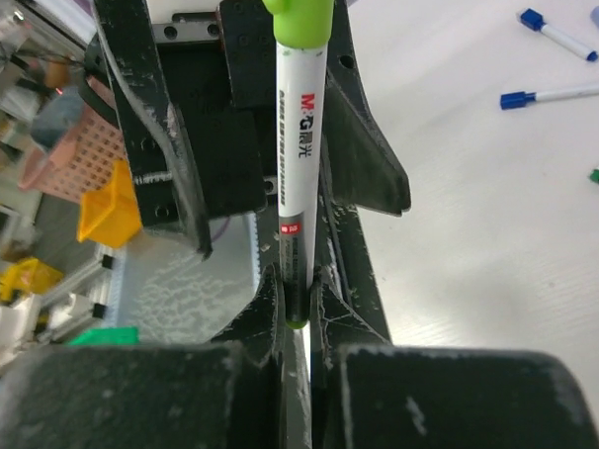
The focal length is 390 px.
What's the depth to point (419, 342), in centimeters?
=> 36 centimeters
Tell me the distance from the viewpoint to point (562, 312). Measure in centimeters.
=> 30 centimeters
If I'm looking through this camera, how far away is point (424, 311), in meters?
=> 0.37 meters
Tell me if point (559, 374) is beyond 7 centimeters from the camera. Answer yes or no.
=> no
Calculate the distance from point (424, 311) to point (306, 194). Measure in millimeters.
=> 308 millimeters
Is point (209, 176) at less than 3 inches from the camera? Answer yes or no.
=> no
